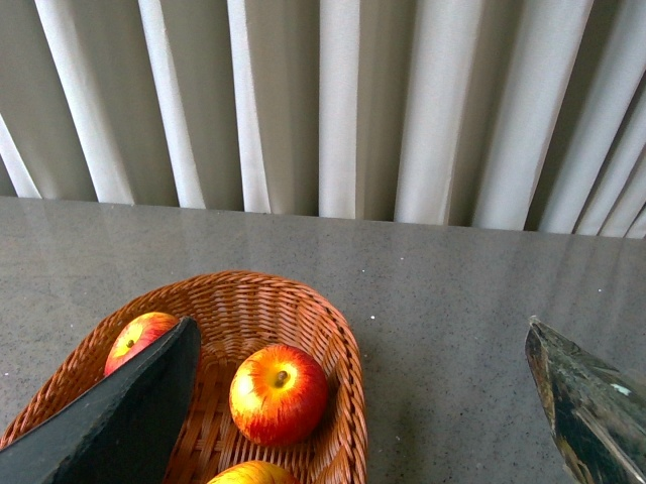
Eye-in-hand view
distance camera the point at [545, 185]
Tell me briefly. Roughly 63.9 centimetres.
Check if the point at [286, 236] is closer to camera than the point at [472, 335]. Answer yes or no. no
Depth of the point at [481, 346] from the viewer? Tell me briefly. 43.1 centimetres or so.
